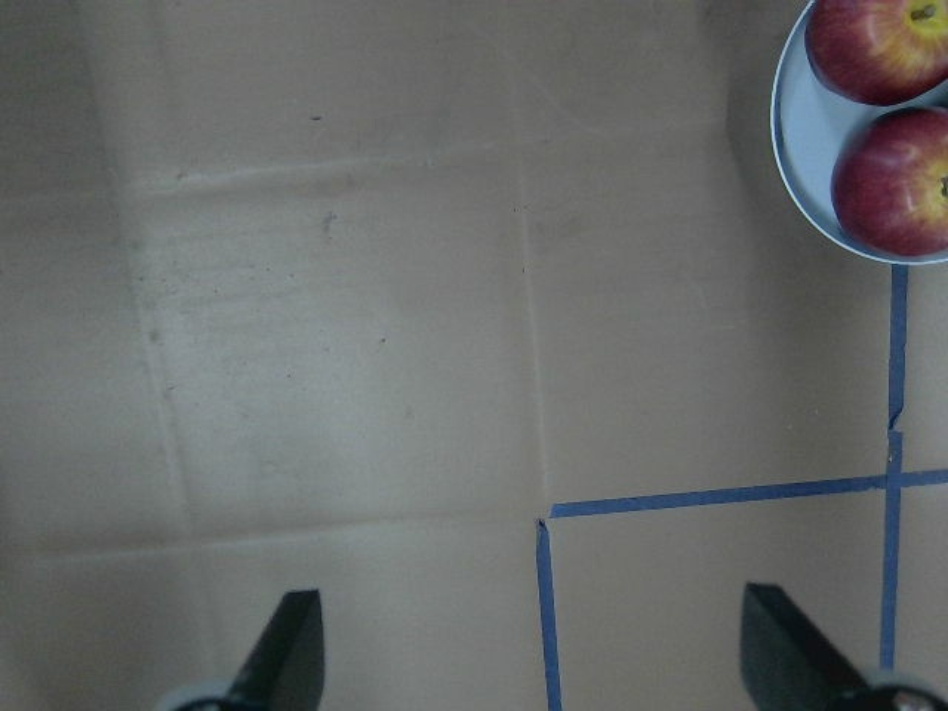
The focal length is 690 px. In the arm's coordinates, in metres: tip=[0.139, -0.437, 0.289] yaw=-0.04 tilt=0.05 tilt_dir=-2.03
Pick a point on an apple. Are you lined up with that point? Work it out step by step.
Apple: at (890, 174)
Spot straight below the gripper: (507, 381)
Offset right in the picture ≈ 0.198 m
Offset up in the picture ≈ 0.119 m
Picture right, in the arm's axes = (cos(yaw), sin(yaw)) = (cos(-0.04), sin(-0.04)) = (0.999, -0.040)
Picture up, in the arm's axes = (-sin(yaw), cos(yaw)) = (0.040, 0.999)
Move = offset right × picture right + offset up × picture up = 0.198 × (0.999, -0.040) + 0.119 × (0.040, 0.999) = (0.203, 0.111) m
New position = tip + move = (0.139, -0.437) + (0.203, 0.111) = (0.342, -0.326) m
Length of the move = √(0.203² + 0.111²) = 0.231 m
Lined up (within 0.02 m)? 0.231 ≥ 0.02, so no
